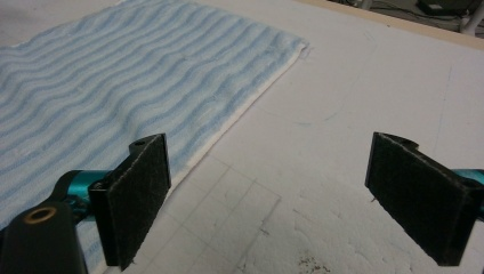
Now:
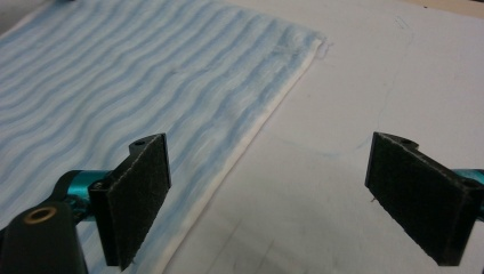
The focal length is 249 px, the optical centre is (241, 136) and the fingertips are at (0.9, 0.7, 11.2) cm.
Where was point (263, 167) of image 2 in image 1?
[252, 130]
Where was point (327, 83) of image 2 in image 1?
[306, 75]
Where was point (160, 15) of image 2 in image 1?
[174, 19]
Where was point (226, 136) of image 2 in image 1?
[224, 107]
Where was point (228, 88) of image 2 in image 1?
[228, 73]
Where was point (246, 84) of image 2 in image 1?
[243, 72]
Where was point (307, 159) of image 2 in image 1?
[286, 126]
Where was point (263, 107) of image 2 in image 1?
[255, 89]
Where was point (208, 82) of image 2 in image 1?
[212, 68]
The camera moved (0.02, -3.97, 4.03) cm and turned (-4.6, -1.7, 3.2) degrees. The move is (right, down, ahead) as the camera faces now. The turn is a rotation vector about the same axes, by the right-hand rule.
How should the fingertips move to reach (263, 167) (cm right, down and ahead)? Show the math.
Match in image 1: (252, 130)
Lens distortion: small
Without the rotation = (252, 130) rotated by (4.6, 1.7, -3.2) degrees = (259, 109)
Parallax in y = 109 − 167 = -58 px
Pixels from centre = 109 − 136 = -27 px
Depth = (focal length × move down − pixels from centre × move ahead) ÷ parallax = (249 × (-3.97) − (-27) × 4.03) ÷ (-58) = (-988.53 − (-108.81)) ÷ (-58) = -879.72 ÷ (-58) = 15.2 cm
Right of the camera = (x − centre x) × depth ÷ focal length = (263 − 241) × 15.2 ÷ 249 = 1.3 cm
Down from the camera = (y − centre y) × depth ÷ focal length = (167 − 136) × 15.2 ÷ 249 = 1.9 cm
From the fingertips = (right, down, depth) − fingertips = (1.3, 1.9, 15.2) − (0.9, 0.7, 11.2) = (0.4, 1.2, 4.0) cm
Between the fingers? no
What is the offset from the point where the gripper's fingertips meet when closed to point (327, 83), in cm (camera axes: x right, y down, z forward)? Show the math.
Match in image 1: (306, 75)
Lens distortion: small
Without the rotation = (306, 75) rotated by (4.6, 1.7, -3.2) degrees = (311, 49)
Parallax in y = 49 − 83 = -34 px
Pixels from centre = 49 − 136 = -87 px
Depth = (focal length × move down − pixels from centre × move ahead) ÷ parallax = (249 × (-3.97) − (-87) × 4.03) ÷ (-34) = (-988.53 − (-350.61)) ÷ (-34) = -637.92 ÷ (-34) = 18.8 cm
Right of the camera = (x − centre x) × depth ÷ focal length = (327 − 241) × 18.8 ÷ 249 = 6.5 cm
Down from the camera = (y − centre y) × depth ÷ focal length = (83 − 136) × 18.8 ÷ 249 = -4.0 cm
From the fingertips = (right, down, depth) − fingertips = (6.5, -4.0, 18.8) − (0.9, 0.7, 11.2) = (5.6, -4.7, 7.6) cm
Between the fingers? no
